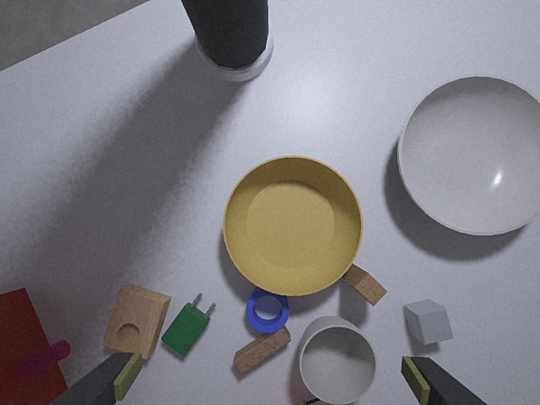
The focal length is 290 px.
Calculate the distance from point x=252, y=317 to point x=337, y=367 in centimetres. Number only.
11

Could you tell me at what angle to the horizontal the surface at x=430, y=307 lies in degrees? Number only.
88

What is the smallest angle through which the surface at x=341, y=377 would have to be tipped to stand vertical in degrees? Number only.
13

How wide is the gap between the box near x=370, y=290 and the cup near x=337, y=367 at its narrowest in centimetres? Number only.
3

